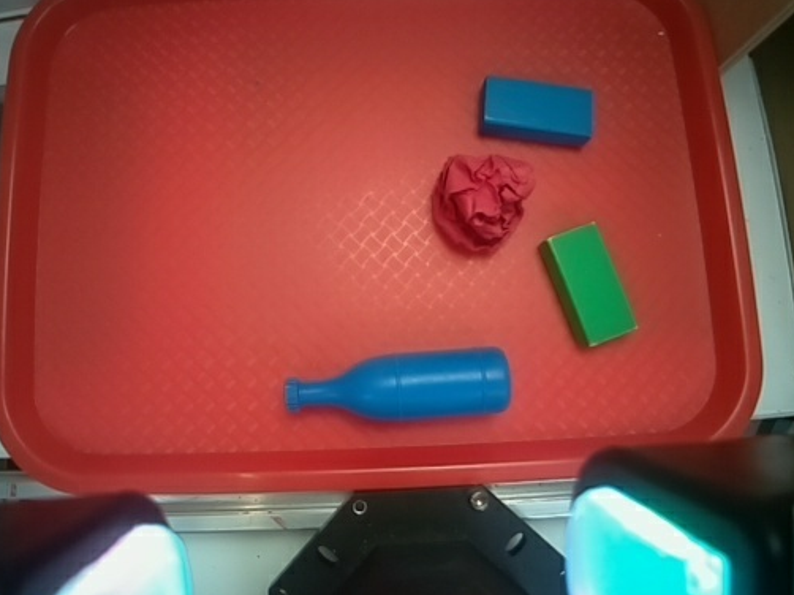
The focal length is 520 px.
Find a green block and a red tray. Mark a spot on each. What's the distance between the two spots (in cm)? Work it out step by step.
Green block: at (578, 261), depth ≈ 27.4 cm
Red tray: at (234, 130), depth ≈ 29.5 cm
Offset across the image ≈ 20.3 cm
Depth offset = 29.5 - 27.4 = 2.1 cm
Total distance = sqrt(offset across the image^2 + depth offset^2) = sqrt(20.3^2 + 2.1^2) = 20.4 cm
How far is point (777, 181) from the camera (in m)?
0.302
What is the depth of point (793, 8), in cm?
23.2
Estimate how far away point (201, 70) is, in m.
0.299
